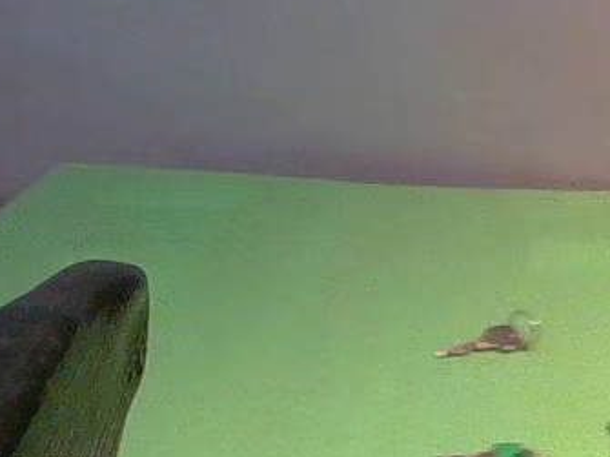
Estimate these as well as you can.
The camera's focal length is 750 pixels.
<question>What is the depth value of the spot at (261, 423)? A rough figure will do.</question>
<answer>About 408 mm.</answer>
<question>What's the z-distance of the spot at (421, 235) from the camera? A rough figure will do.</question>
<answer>About 560 mm.</answer>
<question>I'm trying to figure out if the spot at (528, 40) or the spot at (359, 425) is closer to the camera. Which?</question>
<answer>The spot at (359, 425).</answer>
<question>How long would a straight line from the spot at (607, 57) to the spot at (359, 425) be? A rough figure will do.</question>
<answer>About 350 mm.</answer>
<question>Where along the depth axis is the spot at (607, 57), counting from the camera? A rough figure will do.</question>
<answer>About 556 mm.</answer>
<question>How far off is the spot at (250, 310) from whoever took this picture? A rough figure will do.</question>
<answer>About 497 mm.</answer>
